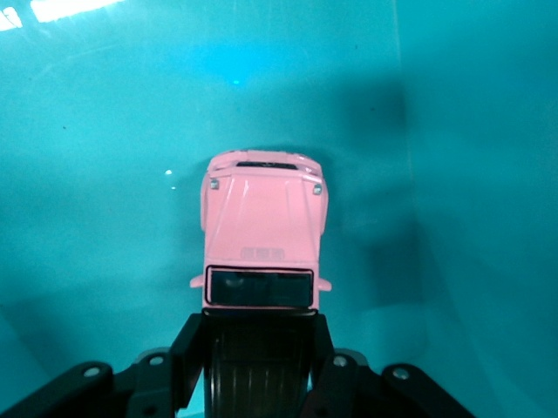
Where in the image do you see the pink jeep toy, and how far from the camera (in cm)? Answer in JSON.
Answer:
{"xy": [263, 233], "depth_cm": 13.4}

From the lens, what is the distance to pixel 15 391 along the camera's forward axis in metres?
0.186

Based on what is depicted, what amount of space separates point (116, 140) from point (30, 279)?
0.279 feet

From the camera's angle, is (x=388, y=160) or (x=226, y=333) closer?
(x=226, y=333)

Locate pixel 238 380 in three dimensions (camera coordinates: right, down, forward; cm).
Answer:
(-1.7, 6.9, 13.7)

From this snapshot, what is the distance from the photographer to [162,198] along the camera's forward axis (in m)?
0.154

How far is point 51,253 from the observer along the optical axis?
0.159 meters

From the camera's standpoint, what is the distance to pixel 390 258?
17.9 centimetres

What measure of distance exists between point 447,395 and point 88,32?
0.176 metres

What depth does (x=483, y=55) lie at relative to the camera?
100mm

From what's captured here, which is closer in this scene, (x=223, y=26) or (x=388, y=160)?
(x=223, y=26)

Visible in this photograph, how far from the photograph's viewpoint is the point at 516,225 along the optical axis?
0.105 metres

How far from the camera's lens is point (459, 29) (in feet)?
0.350

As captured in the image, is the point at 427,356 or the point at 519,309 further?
the point at 427,356

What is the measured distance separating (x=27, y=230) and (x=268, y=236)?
0.113 m

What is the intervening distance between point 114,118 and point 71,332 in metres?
0.118

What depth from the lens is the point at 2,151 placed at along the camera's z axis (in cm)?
14.0

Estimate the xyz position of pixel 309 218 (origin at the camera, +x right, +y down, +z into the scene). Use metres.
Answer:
(0.012, 0.003, 0.134)

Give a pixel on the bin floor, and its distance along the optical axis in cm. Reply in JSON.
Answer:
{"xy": [105, 157], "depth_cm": 14.4}
